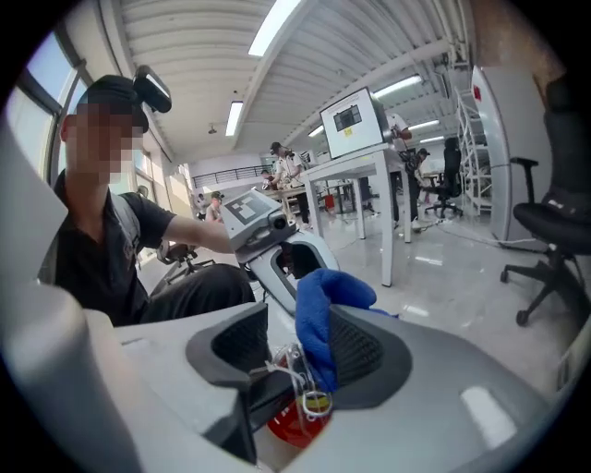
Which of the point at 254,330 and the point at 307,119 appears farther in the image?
the point at 307,119

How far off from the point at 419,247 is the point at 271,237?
1.42m

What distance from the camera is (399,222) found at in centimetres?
180.8

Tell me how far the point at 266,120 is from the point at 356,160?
12.054 ft

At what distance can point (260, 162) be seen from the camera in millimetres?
4984

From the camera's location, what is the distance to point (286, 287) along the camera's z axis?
14.5 cm

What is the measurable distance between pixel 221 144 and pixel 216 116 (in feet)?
4.22

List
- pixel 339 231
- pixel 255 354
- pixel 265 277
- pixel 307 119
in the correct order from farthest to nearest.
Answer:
1. pixel 307 119
2. pixel 339 231
3. pixel 265 277
4. pixel 255 354

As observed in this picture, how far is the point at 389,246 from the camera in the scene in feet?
2.17

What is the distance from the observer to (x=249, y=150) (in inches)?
174.43

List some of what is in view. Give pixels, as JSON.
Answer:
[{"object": "cloth", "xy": [323, 306]}]

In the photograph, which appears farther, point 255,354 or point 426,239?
point 426,239

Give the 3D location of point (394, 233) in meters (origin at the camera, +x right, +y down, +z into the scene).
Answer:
(1.160, -0.040, 1.464)

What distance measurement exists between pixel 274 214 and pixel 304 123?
15.209 feet

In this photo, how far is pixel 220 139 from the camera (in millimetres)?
3086

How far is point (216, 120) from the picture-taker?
7.566 ft

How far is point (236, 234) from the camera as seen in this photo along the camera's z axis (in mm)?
165

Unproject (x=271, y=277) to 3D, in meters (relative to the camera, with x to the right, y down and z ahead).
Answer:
(-0.029, 0.047, 0.154)
